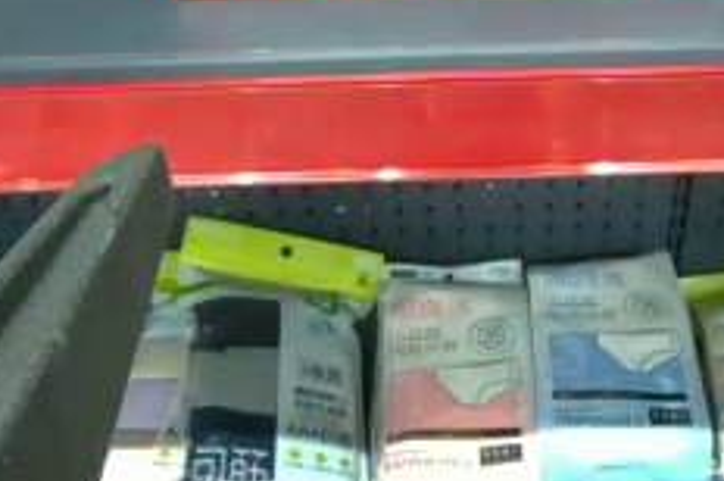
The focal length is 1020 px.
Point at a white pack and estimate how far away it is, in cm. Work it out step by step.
Location: (454, 401)
Opposite edges: (379, 387), (532, 387)
Apparent size = 532 - 379 = 153 px
Real size ≈ 11.3 cm
Distance from the camera = focal length × real size / apparent size = 1020 × 11.3 / 153 = 75.3 cm
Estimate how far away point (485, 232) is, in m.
0.84
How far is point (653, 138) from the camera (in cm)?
38.5
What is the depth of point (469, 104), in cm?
37.9
